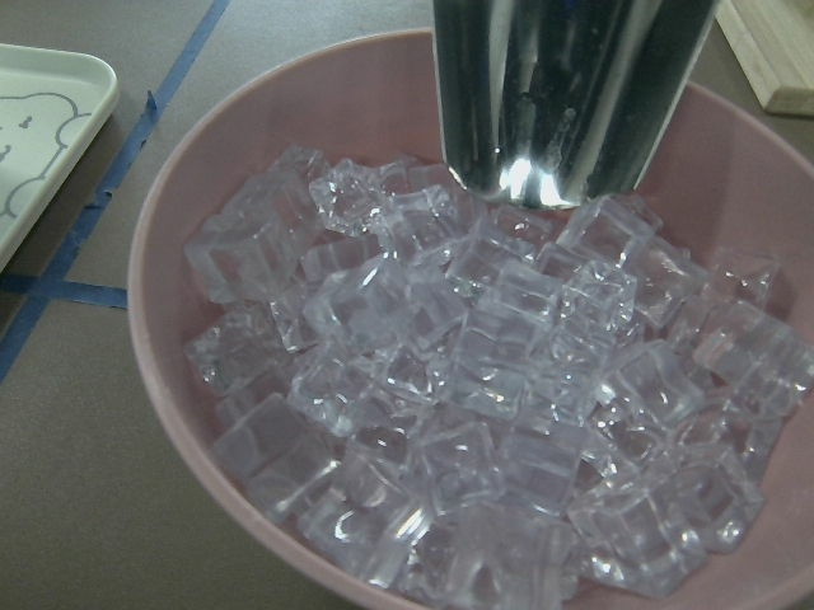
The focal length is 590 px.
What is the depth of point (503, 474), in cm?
16.1
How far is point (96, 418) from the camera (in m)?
0.220
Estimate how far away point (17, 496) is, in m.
0.202
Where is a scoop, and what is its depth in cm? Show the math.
Location: (561, 89)
Edges: (440, 104), (674, 104)
Apparent span = 674 - 440 = 234 px
Real span ~ 5.7 cm
Depth = focal length * real span / apparent span = 590 * 5.7 / 234 = 14.4 cm
